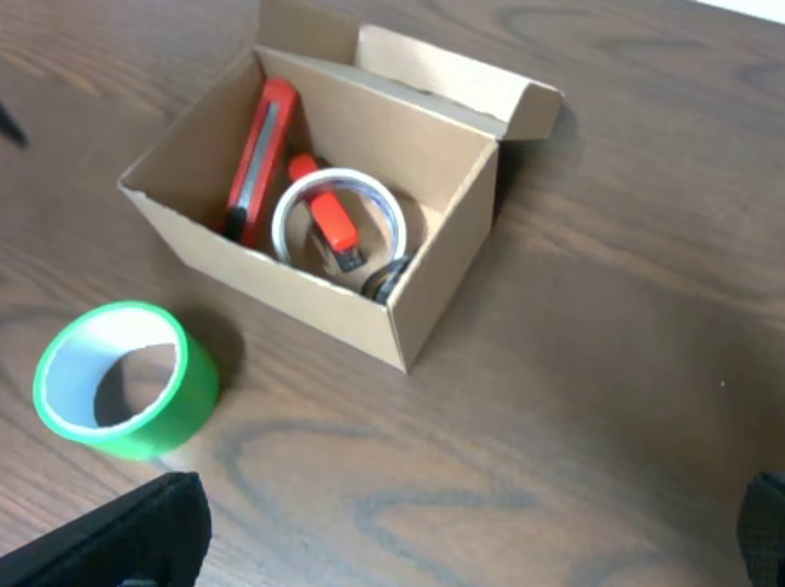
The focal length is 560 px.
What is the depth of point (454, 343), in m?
0.397
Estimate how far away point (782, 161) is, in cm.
47.7
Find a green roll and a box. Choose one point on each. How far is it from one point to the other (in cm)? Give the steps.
Green roll: pixel (122, 328), depth ~ 36.8 cm
Box: pixel (411, 109), depth ~ 37.4 cm
Offset across the image ~ 23.9 cm
Depth offset = 37.4 - 36.8 = 0.6 cm
Straight-line distance = sqrt(offset across the image**2 + depth offset**2) = sqrt(23.9**2 + 0.6**2) = 23.9 cm
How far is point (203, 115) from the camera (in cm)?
37.3
